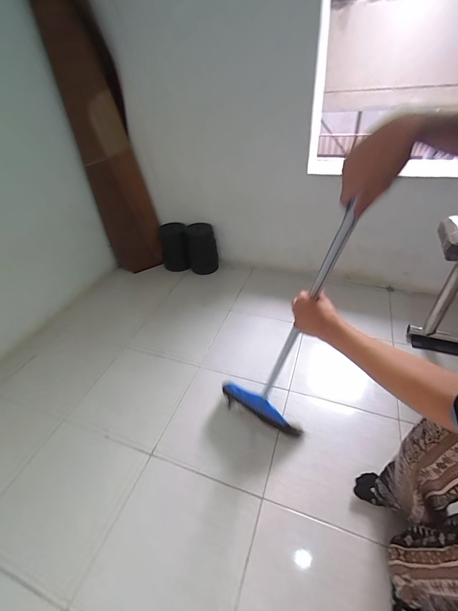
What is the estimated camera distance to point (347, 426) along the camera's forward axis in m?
1.02

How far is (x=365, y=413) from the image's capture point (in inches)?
41.52

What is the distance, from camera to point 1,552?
802mm

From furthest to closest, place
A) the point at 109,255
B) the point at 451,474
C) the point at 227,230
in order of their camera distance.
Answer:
the point at 109,255 → the point at 227,230 → the point at 451,474

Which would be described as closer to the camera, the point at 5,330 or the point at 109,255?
the point at 5,330

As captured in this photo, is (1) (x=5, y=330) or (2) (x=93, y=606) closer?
(2) (x=93, y=606)

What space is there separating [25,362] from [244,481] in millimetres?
1100

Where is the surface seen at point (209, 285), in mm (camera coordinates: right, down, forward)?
(-115, -122, 1724)

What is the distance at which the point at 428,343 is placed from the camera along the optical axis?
1.25 m

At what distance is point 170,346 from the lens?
135.5cm

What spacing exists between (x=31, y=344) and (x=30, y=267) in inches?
26.71

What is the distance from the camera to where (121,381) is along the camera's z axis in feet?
3.96

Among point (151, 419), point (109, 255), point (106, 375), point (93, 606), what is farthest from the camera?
point (109, 255)

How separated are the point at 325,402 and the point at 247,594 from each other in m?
0.61

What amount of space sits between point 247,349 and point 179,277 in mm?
721

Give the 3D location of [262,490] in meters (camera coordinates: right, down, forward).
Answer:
(0.103, 0.570, 0.891)

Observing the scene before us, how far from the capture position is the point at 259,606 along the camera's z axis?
70.6 centimetres

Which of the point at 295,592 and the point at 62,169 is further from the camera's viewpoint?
the point at 62,169

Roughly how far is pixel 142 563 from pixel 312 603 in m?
0.44

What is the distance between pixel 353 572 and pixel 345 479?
0.21 meters

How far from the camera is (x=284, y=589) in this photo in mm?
730

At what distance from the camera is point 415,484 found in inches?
23.34

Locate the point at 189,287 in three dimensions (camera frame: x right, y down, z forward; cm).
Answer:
(-23.2, -10.6, 170.1)
